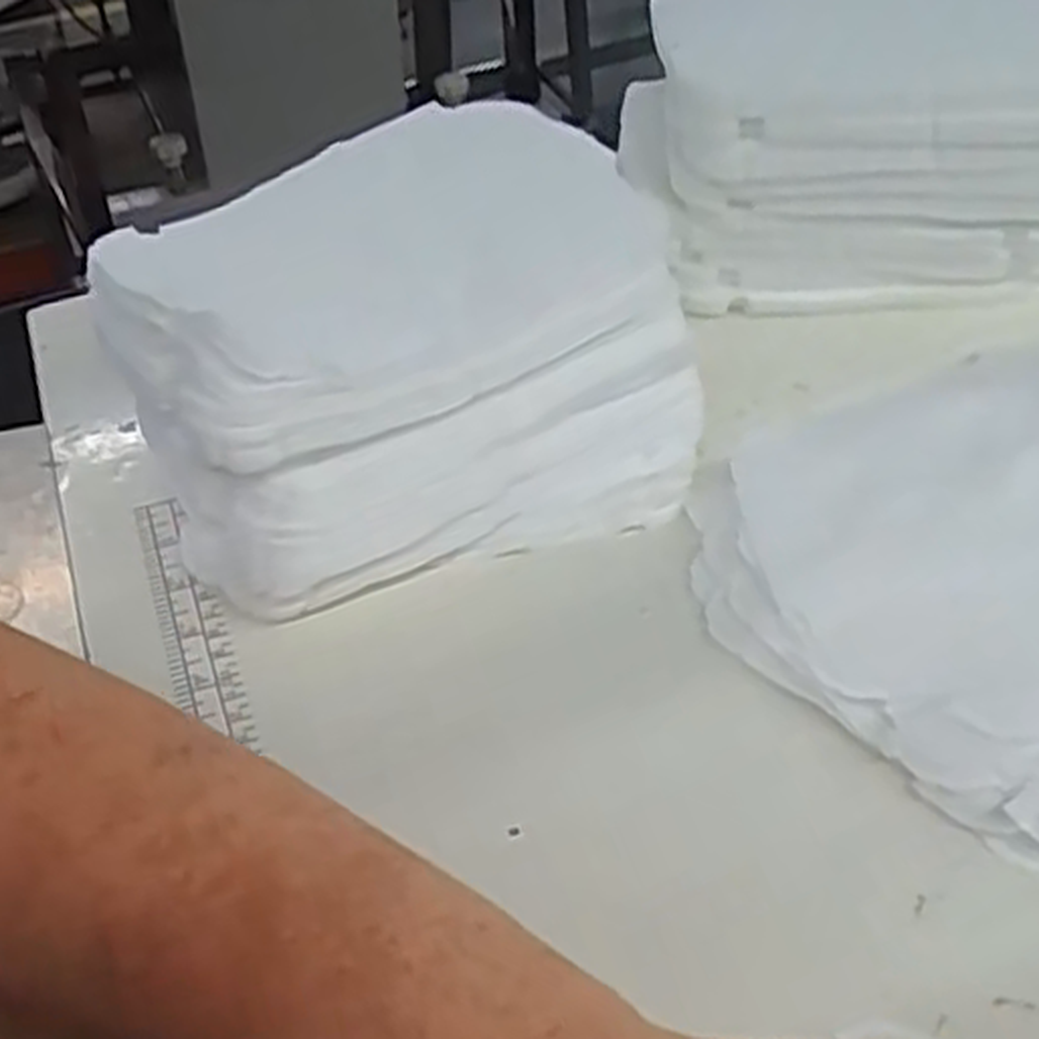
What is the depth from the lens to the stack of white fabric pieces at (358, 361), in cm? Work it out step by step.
Opposite edges: (136, 416), (672, 276)
True size across the line of sight ≈ 21.5 cm
Apparent size = √((672 - 136)² + (416 - 276)²) = 554 px
Focal length ≈ 1220 px
Depth = focal length · true size / apparent size = 1220 · 21.5 / 554 = 47.3 cm
